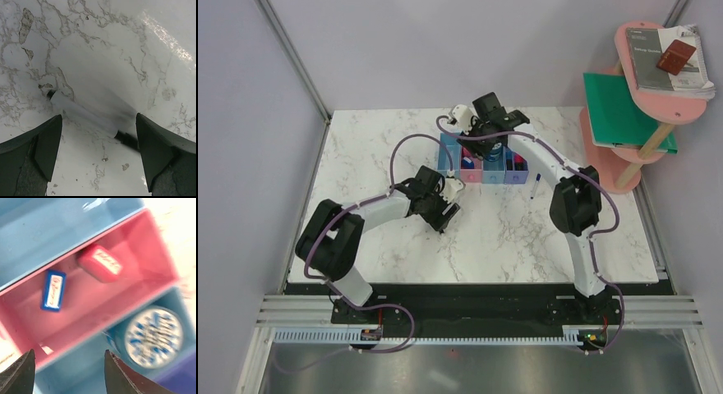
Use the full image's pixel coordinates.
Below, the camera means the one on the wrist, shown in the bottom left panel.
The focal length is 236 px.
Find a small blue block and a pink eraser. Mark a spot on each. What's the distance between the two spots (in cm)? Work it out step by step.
Small blue block: at (53, 290), depth: about 22.0 cm
Pink eraser: at (100, 263), depth: about 22.4 cm
Offset in the image plane: about 5.1 cm
Depth offset = 22.4 - 22.0 = 0.4 cm
Straight-line distance = sqrt(offset in the image plane^2 + depth offset^2) = sqrt(5.1^2 + 0.4^2) = 5.1 cm
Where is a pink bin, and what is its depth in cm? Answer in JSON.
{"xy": [133, 281], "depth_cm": 28.7}
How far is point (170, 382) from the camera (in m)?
0.319
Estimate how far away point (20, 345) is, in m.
0.220
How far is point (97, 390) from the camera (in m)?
0.264
